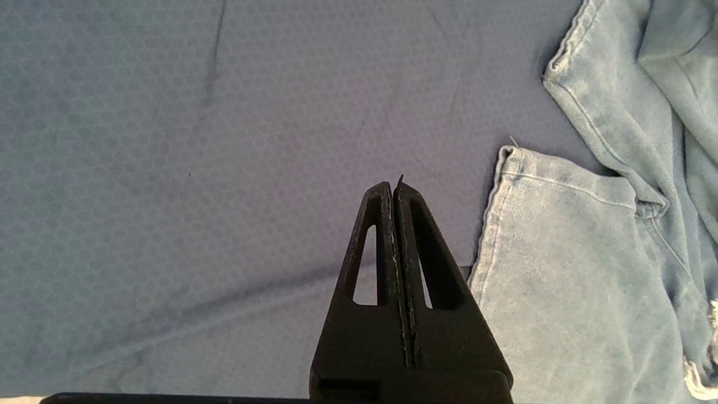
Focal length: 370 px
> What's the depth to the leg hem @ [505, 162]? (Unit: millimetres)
309
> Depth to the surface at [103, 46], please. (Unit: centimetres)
21.0
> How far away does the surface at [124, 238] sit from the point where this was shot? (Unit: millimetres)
222
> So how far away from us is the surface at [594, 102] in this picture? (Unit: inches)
13.0
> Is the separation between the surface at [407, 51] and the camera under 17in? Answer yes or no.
Yes.
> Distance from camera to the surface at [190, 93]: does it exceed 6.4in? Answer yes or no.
Yes.
